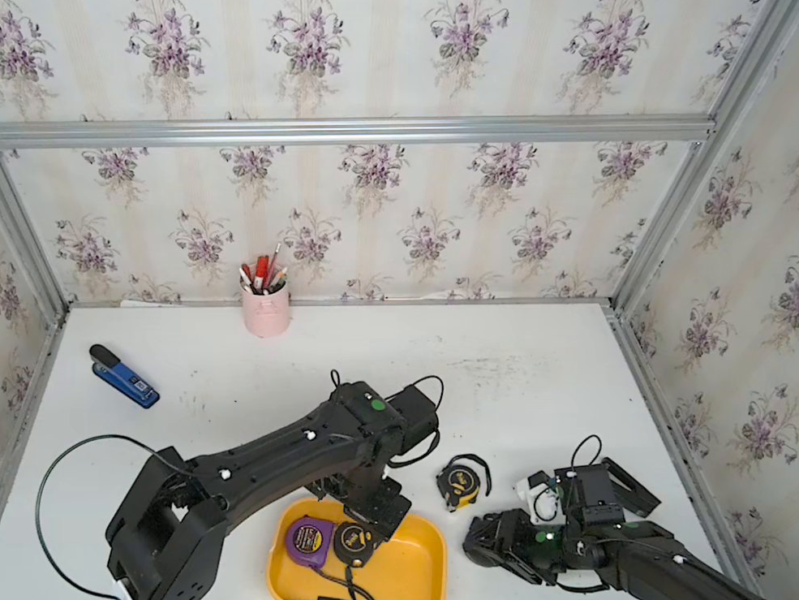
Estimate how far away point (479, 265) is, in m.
1.220
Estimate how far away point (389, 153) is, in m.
1.035
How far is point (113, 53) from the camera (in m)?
0.891
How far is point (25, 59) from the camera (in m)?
0.892
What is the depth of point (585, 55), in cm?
91.1
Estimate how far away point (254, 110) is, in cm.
96.8
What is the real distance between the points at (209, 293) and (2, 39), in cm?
55.0
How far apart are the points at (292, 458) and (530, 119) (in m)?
0.748
